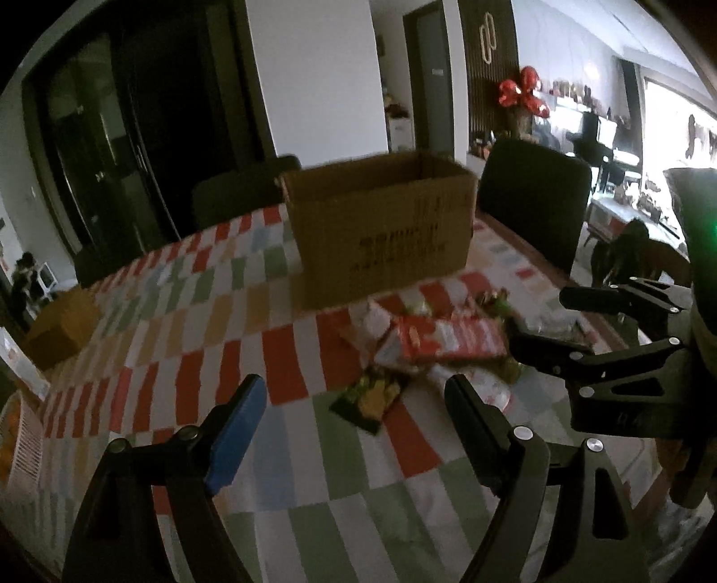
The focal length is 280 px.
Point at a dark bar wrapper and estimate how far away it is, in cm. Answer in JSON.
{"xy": [364, 402], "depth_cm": 25.5}
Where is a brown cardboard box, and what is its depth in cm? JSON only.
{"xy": [386, 221], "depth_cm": 30.1}
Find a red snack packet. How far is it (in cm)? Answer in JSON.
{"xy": [426, 339], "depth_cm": 26.9}
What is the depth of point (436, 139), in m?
2.834
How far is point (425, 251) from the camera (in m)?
0.348
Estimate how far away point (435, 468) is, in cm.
20.5
